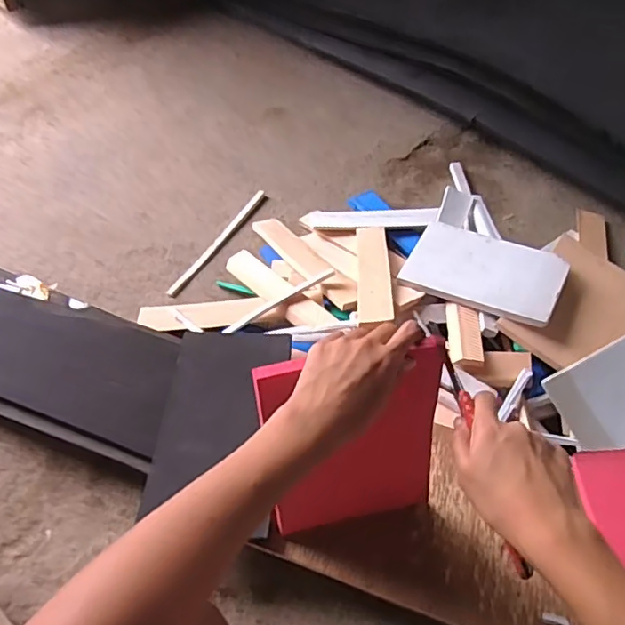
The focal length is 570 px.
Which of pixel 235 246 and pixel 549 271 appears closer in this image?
pixel 549 271

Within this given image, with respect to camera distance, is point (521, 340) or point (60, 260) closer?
point (521, 340)

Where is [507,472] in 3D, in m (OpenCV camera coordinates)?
(0.129, 0.106, 0.363)

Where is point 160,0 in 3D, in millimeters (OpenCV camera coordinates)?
(-402, -833, 1608)

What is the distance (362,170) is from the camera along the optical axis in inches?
44.76

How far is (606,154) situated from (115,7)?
4.178 ft

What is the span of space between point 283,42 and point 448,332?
1003 mm

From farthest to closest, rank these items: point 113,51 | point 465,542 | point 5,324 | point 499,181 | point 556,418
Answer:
point 113,51
point 499,181
point 5,324
point 556,418
point 465,542

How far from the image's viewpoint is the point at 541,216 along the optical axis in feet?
3.477

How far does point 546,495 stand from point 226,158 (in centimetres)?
99.3

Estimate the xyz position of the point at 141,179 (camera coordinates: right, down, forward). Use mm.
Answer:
(-322, -252, 1126)

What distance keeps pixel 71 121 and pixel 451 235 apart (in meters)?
0.852

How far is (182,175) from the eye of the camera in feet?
3.754

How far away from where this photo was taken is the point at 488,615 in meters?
0.591

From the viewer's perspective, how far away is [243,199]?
1.095 m

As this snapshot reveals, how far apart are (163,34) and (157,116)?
1.176 feet

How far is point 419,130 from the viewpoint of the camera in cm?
122.4

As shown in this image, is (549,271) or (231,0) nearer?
(549,271)

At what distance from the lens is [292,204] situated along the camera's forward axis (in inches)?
42.33

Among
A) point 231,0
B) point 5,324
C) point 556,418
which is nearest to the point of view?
point 556,418

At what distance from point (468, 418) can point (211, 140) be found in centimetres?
97.7

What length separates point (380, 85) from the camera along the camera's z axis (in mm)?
1315

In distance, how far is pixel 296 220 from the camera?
104.4cm
